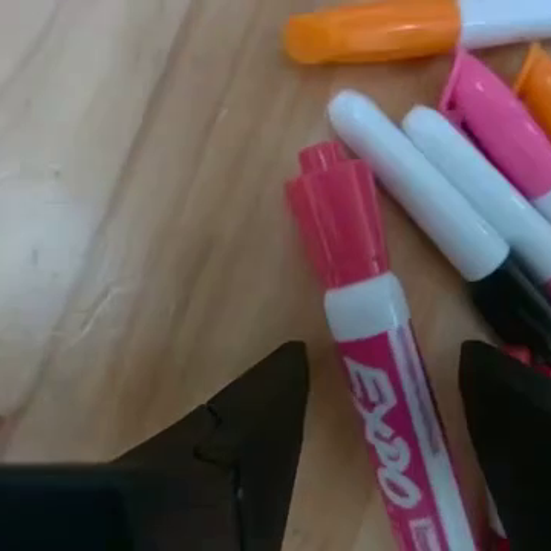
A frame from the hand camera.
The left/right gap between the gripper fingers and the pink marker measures 0.005 metres left.
